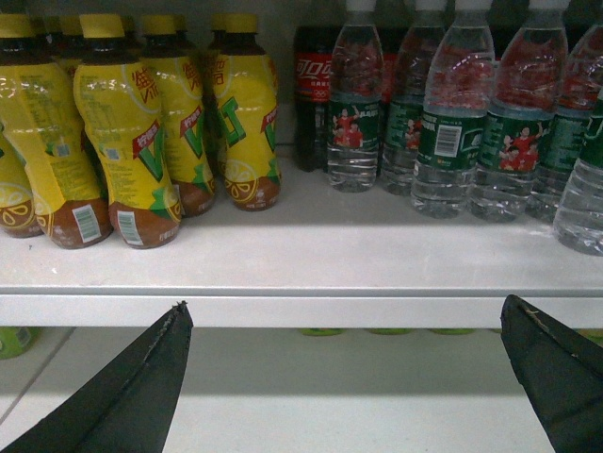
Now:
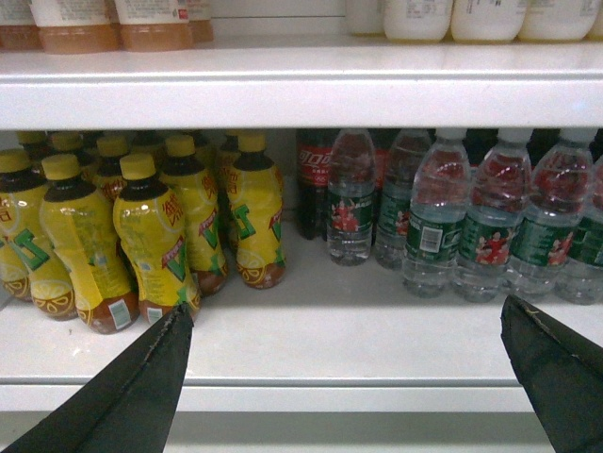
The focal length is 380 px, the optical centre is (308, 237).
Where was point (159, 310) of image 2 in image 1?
[131, 215]
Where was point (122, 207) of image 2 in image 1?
[82, 73]
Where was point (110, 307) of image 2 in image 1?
[74, 212]
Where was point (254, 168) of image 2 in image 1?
[244, 53]
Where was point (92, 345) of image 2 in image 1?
[54, 259]
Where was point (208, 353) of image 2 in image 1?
[189, 265]
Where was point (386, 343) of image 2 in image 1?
[397, 257]
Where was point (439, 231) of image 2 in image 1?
[458, 129]
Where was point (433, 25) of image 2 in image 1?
out of view
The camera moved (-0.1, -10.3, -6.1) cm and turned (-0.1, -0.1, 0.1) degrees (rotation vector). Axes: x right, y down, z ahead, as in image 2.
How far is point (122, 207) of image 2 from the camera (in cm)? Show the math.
In image 1: (82, 73)
Lens distortion: small
Corrected for the turn = (82, 73) rotated by (0.1, 0.1, -0.1) degrees = (82, 73)
Shift in y = 73 - 207 = -134 px
Pixels from centre = 73 - 237 = -164 px
Depth = (focal length × move down - pixels from centre × move ahead) / shift = (380 × (-10.3) - (-164) × (-6.1)) / (-134) = (-3914 - 1000.4) / (-134) = -4914.4 / (-134) = 36.7 cm
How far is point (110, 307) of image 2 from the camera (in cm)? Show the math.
In image 1: (74, 212)
Lens distortion: small
Corrected for the turn = (74, 212) rotated by (0.1, 0.1, -0.1) degrees = (75, 212)
Shift in y = 212 - 307 = -95 px
Pixels from centre = 212 - 237 = -25 px
Depth = (focal length × move down - pixels from centre × move ahead) / shift = (380 × (-10.3) - (-25) × (-6.1)) / (-95) = (-3914 - 152.5) / (-95) = -4066.5 / (-95) = 42.8 cm
